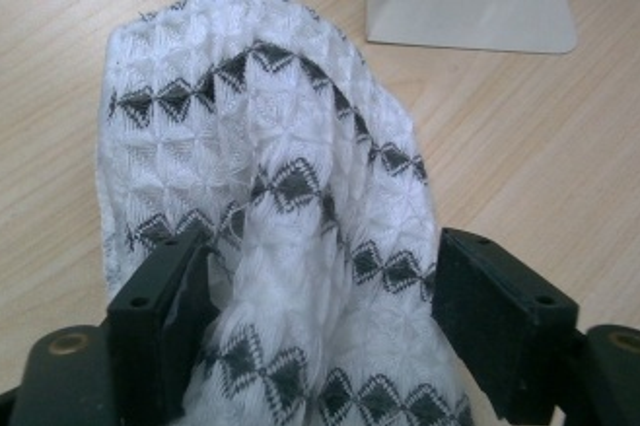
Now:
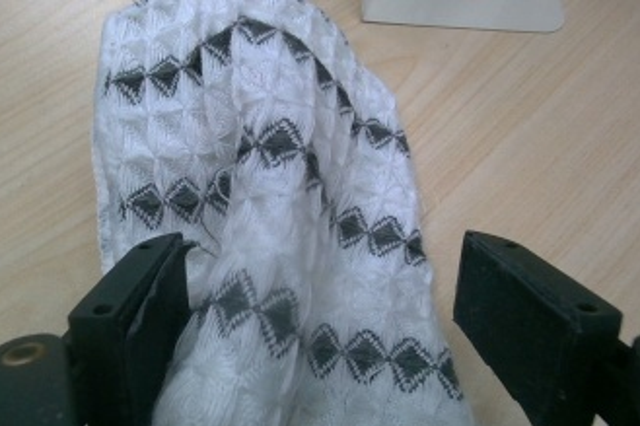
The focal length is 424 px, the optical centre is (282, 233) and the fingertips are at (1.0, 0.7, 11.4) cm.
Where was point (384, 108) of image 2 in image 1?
[401, 132]
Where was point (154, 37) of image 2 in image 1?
[163, 58]
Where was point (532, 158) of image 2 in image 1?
[546, 192]
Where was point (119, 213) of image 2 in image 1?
[126, 244]
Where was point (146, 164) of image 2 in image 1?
[155, 193]
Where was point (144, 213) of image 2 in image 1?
[154, 244]
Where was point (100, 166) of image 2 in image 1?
[104, 192]
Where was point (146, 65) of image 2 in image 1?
[155, 87]
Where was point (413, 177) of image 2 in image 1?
[430, 207]
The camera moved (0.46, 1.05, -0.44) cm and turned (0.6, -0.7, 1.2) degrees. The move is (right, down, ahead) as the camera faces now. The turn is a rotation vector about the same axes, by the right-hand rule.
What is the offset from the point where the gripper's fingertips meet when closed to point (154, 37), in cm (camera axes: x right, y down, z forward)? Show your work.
Match in image 1: (163, 58)
Lens distortion: small
Corrected for the turn = (163, 58) rotated by (-0.6, 0.7, -1.2) degrees = (165, 66)
Disparity in y = 66 - 37 = 29 px
Pixels from centre = 66 - 233 = -167 px
Depth = (focal length * move down - pixels from centre * move ahead) / disparity = (424 * 1.05 - (-167) * (-0.44)) / 29 = (445.2 - 73.48) / 29 = 371.72 / 29 = 12.8 cm
Right of the camera = (x - centre x) * depth / focal length = (154 - 282) * 12.8 / 424 = -3.9 cm
Down from the camera = (y - centre y) * depth / focal length = (37 - 233) * 12.8 / 424 = -5.9 cm
From the fingertips = (right, down, depth) - fingertips = (-3.9, -5.9, 12.8) - (1.0, 0.7, 11.4) = (-4.9, -6.6, 1.4) cm
Would closing now pinch that exact spot? no
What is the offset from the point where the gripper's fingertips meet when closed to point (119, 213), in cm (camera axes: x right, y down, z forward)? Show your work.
Match in image 1: (126, 244)
Lens distortion: small
Corrected for the turn = (126, 244) rotated by (-0.6, 0.7, -1.2) degrees = (132, 252)
Disparity in y = 252 - 213 = 39 px
Pixels from centre = 252 - 233 = 19 px
Depth = (focal length * move down - pixels from centre * move ahead) / disparity = (424 * 1.05 - 19 * (-0.44)) / 39 = (445.2 - (-8.36)) / 39 = 453.56 / 39 = 11.6 cm
Right of the camera = (x - centre x) * depth / focal length = (119 - 282) * 11.6 / 424 = -4.5 cm
Down from the camera = (y - centre y) * depth / focal length = (213 - 233) * 11.6 / 424 = -0.5 cm
From the fingertips = (right, down, depth) - fingertips = (-4.5, -0.5, 11.6) - (1.0, 0.7, 11.4) = (-5.5, -1.2, 0.2) cm
Would closing now pinch that exact spot? no
